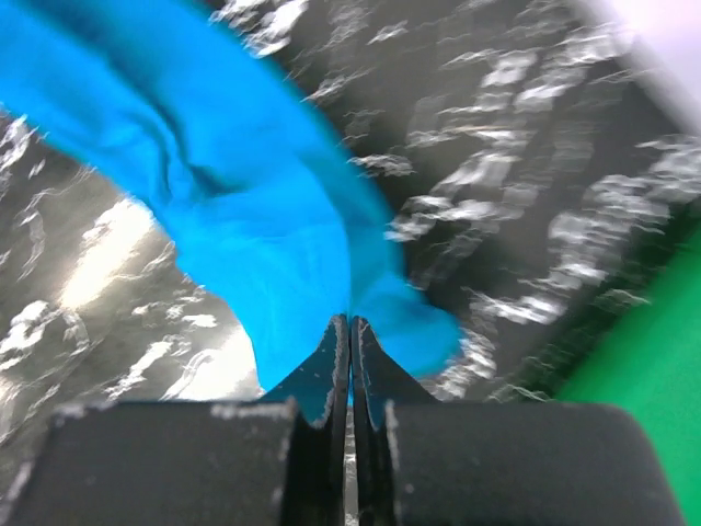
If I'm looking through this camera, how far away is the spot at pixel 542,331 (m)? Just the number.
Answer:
0.38
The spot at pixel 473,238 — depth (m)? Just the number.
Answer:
0.37
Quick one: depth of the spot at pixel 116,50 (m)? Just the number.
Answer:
0.32
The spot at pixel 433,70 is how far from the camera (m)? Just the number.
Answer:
0.35
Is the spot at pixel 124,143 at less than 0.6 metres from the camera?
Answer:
yes
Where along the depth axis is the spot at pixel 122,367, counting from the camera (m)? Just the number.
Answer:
0.38
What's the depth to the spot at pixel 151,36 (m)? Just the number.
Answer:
0.33
